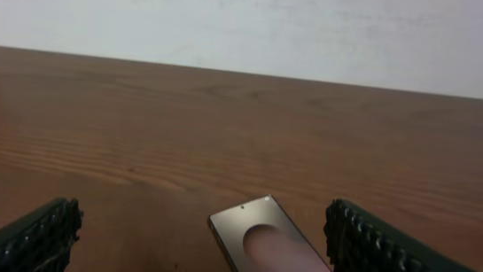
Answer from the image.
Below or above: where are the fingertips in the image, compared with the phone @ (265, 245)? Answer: Above
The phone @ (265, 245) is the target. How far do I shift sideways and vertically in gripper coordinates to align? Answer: 56 mm to the right, 150 mm down
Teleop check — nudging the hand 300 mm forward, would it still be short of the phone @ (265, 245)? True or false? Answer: False
